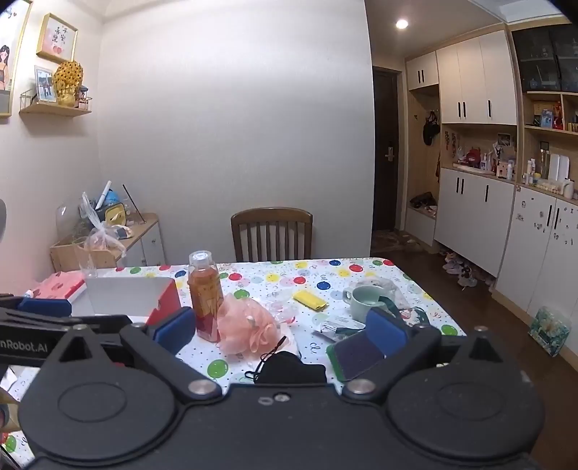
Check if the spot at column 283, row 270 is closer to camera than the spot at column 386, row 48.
yes
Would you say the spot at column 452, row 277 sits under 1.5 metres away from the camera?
no
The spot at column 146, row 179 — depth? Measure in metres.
approx. 1.35 metres
